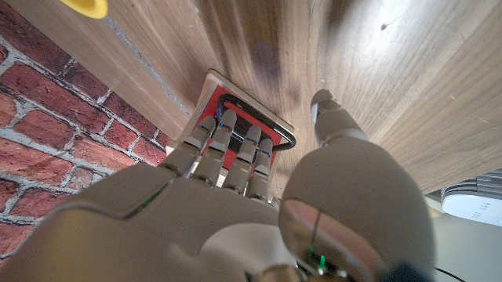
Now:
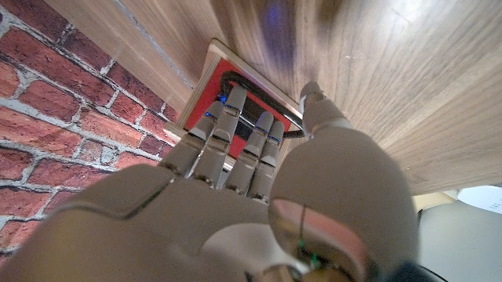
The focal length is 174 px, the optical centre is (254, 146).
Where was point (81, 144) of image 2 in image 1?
[71, 172]
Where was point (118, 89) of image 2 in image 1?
[113, 117]
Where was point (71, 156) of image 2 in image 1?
[60, 184]
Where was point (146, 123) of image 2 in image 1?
[138, 149]
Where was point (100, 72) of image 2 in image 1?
[96, 101]
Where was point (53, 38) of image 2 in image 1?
[55, 72]
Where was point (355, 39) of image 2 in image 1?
[326, 67]
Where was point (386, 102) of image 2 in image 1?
[357, 116]
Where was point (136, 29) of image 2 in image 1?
[139, 62]
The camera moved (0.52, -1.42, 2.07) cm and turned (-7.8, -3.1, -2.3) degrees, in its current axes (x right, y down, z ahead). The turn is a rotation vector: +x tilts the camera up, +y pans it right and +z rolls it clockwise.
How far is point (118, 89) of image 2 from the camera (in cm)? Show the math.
Match in image 1: (113, 117)
Lens distortion: small
Without the rotation = (113, 117) rotated by (7.8, 3.1, 2.3) degrees = (125, 88)
Parallax in x = 125 - 118 = 7 px, too small to triangulate
Estimated depth ≈ 48.7 cm
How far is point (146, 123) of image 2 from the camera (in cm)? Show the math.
Match in image 1: (138, 149)
Lens distortion: small
Without the rotation = (138, 149) rotated by (7.8, 3.1, 2.3) degrees = (151, 121)
Parallax in x = 151 - 146 = 5 px, too small to triangulate
Estimated depth ≈ 58.7 cm
